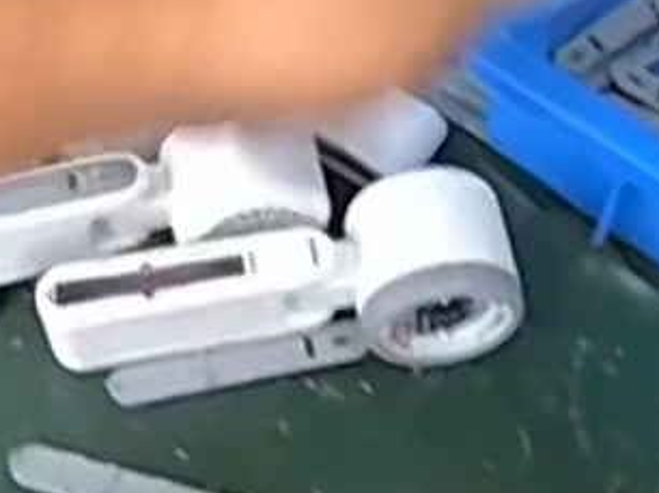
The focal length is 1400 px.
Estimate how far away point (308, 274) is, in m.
0.486
